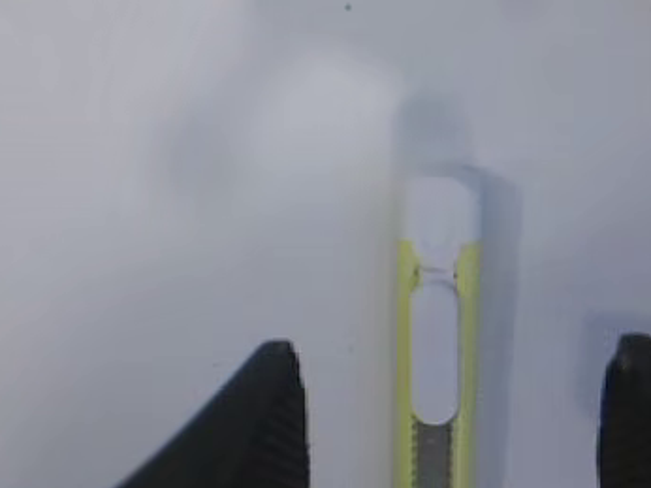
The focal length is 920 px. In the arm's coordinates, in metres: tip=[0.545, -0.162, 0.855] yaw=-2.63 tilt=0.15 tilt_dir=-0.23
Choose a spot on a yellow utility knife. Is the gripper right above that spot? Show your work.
Yellow utility knife: pixel (443, 202)
Spot straight below the gripper: (472, 230)
Gap right in the picture ≈ -0.005 m
Gap up in the picture ≈ 0.005 m
Picture right, in the arm's axes = (cos(yaw), sin(yaw)) = (cos(-2.63), sin(-2.63)) = (-0.872, -0.490)
Picture up, in the arm's axes = (-sin(yaw), cos(yaw)) = (0.490, -0.872)
Move = gap right × picture right + gap up × picture up = -0.005 × (-0.872, -0.490) + 0.005 × (0.490, -0.872) = (0.007, -0.002) m
Goal = tip + move = (0.545, -0.162) + (0.007, -0.002) = (0.552, -0.164) m
Distance to move = √(0.007² + (-0.002)²) = 0.007 m
Lined up (within 0.02 m)? 0.007 < 0.02, so yes
